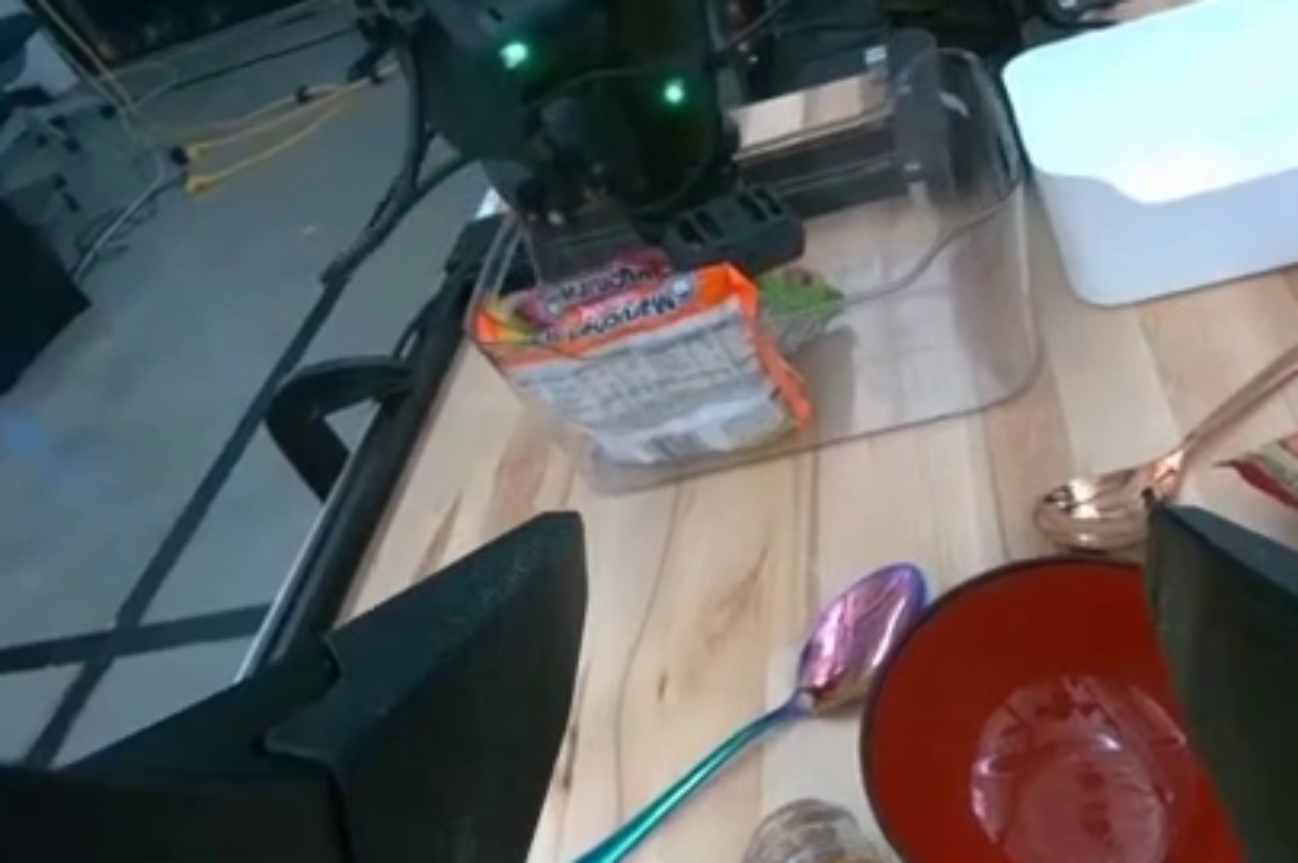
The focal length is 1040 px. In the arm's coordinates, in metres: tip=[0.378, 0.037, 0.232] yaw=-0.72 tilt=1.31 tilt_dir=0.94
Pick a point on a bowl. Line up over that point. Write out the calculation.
Bowl: at (1059, 771)
Spot straight below the gripper: below the picture
Error right in the picture: about 0.002 m
Error up in the picture: about 0.102 m
Picture right, in the arm's axes = (cos(yaw), sin(yaw)) = (cos(-0.72), sin(-0.72)) = (0.752, -0.659)
Picture up, in the arm's axes = (-sin(yaw), cos(yaw)) = (0.659, 0.752)
Move = error right * picture right + error up * picture up = 0.002 * (0.752, -0.659) + 0.102 * (0.659, 0.752) = (0.069, 0.075) m
Goal = tip + move = (0.378, 0.037) + (0.069, 0.075) = (0.447, 0.112) m
Length of the move = sqrt(0.069^2 + 0.075^2) = 0.102 m
Lined up before moving (within 0.02 m)? 0.102 >= 0.02, so no
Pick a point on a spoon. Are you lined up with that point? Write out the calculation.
Spoon: at (768, 720)
Spot straight below the gripper: below the picture
Error right in the picture: about -0.098 m
Error up in the picture: about 0.160 m
Picture right, in the arm's axes = (cos(yaw), sin(yaw)) = (cos(-0.72), sin(-0.72)) = (0.752, -0.659)
Picture up, in the arm's axes = (-sin(yaw), cos(yaw)) = (0.659, 0.752)
Move = error right * picture right + error up * picture up = -0.098 * (0.752, -0.659) + 0.160 * (0.659, 0.752) = (0.032, 0.185) m
Goal = tip + move = (0.378, 0.037) + (0.032, 0.185) = (0.410, 0.222) m
Length of the move = sqrt(0.032^2 + 0.185^2) = 0.188 m
Lined up (within 0.02 m)? 0.188 >= 0.02, so no
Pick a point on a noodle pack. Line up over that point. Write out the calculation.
Noodle pack: at (641, 343)
Spot straight below the gripper: below the picture
Error right in the picture: about -0.128 m
Error up in the picture: about 0.300 m
Picture right, in the arm's axes = (cos(yaw), sin(yaw)) = (cos(-0.72), sin(-0.72)) = (0.752, -0.659)
Picture up, in the arm's axes = (-sin(yaw), cos(yaw)) = (0.659, 0.752)
Move = error right * picture right + error up * picture up = -0.128 * (0.752, -0.659) + 0.300 * (0.659, 0.752) = (0.101, 0.310) m
Goal = tip + move = (0.378, 0.037) + (0.101, 0.310) = (0.479, 0.347) m
Length of the move = sqrt(0.101^2 + 0.310^2) = 0.326 m
Lined up before moving (within 0.02 m)? 0.326 >= 0.02, so no
